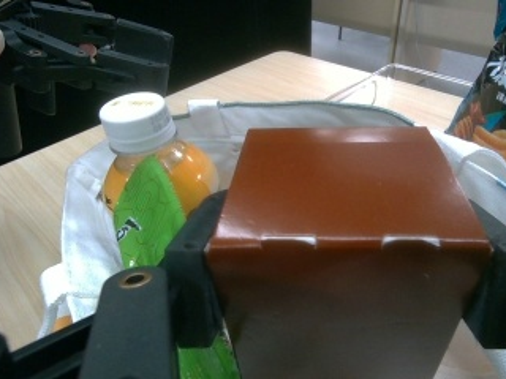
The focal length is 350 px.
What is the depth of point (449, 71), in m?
2.04
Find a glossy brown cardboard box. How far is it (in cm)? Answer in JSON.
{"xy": [347, 229], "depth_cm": 7.1}
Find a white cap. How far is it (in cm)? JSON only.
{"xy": [144, 149], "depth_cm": 15.7}
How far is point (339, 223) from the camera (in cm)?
7.2
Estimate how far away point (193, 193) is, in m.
0.17
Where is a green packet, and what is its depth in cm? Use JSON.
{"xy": [149, 213], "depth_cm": 14.2}
